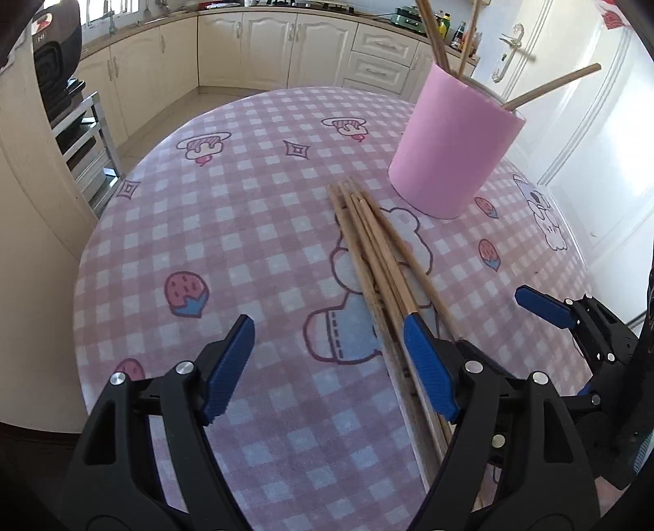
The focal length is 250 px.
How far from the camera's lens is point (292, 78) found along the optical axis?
150.2cm

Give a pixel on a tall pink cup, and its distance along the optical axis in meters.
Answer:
(454,151), 0.147 meters

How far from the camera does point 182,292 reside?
0.125 metres

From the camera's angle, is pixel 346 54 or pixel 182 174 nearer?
pixel 182 174

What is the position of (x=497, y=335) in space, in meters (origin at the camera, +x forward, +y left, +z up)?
(0.146, -0.122, -0.061)

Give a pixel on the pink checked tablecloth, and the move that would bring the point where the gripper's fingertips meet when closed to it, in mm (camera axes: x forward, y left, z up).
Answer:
(245, 229), offset (26, 53, 49)

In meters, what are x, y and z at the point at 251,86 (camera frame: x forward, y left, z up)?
(1.588, 0.598, 1.278)

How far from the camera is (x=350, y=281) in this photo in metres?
0.150

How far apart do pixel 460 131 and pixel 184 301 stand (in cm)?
19.7

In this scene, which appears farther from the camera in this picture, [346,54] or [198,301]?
[346,54]

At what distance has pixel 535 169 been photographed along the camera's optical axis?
43.0 cm

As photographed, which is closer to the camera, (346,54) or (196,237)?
(196,237)

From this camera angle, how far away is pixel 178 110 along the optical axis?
143.6 cm

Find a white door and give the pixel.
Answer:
(593, 123)

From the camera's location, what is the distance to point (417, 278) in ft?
0.524

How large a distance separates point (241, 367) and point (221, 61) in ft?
7.040

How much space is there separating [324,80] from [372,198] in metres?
1.742

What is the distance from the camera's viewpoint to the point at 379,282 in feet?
0.493

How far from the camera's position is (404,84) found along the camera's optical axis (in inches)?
54.64

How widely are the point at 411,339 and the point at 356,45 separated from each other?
178.0cm
